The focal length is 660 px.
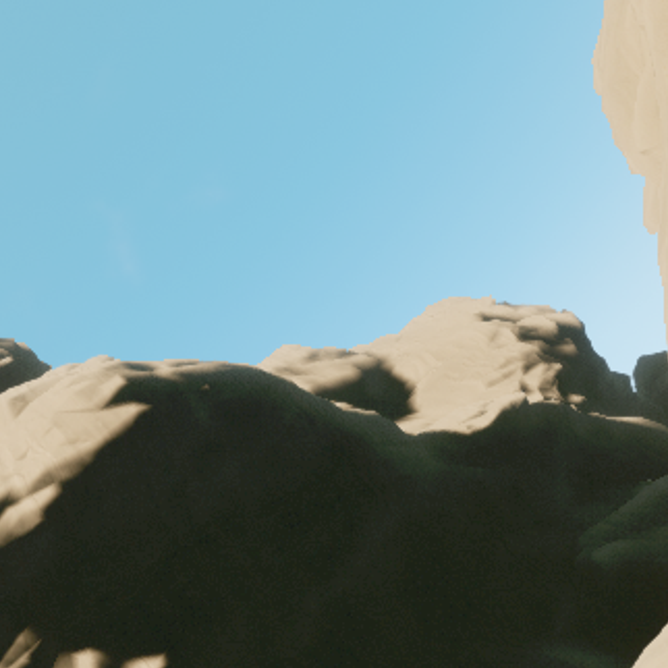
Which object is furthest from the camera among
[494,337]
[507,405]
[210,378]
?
[494,337]

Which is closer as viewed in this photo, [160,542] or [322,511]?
[160,542]

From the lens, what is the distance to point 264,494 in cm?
3942

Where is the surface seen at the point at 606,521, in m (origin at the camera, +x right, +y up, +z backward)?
(16.79, -12.00, -45.45)

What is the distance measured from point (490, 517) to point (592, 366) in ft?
119

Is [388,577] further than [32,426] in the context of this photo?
Yes

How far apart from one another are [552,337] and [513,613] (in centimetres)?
4533

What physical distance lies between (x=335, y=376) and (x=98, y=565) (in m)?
50.7

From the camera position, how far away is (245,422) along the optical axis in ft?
133

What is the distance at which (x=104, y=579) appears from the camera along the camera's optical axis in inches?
1143

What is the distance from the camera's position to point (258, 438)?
40.8 meters

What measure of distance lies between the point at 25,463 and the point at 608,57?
29.4 m

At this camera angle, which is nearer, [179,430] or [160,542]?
[160,542]

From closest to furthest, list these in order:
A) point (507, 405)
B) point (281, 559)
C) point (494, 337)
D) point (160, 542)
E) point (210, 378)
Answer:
point (160, 542), point (281, 559), point (210, 378), point (507, 405), point (494, 337)

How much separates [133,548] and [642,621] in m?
27.6

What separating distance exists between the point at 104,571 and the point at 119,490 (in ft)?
13.9

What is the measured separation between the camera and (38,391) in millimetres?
38776

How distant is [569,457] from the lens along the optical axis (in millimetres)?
58086

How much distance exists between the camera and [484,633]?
3685 centimetres

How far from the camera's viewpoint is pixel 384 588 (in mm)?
38729

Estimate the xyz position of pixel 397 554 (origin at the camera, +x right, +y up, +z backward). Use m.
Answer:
(3.43, -13.26, -40.68)

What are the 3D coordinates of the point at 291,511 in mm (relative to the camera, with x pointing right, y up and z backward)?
(-2694, -10189, -37960)

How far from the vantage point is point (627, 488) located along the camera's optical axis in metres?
54.8
